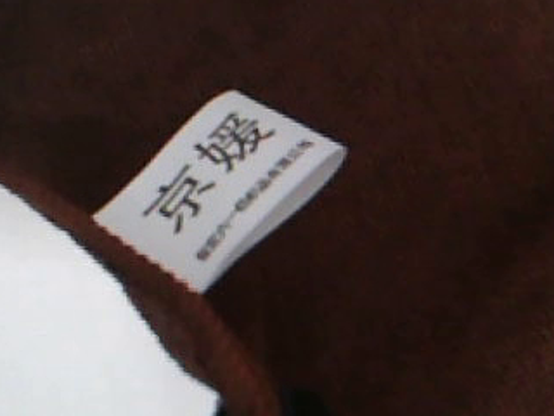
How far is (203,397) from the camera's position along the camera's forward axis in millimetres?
224

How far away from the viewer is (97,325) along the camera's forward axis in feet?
0.71

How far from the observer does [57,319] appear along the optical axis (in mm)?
216

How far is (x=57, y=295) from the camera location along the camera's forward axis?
0.21m

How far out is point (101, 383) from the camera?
0.725ft
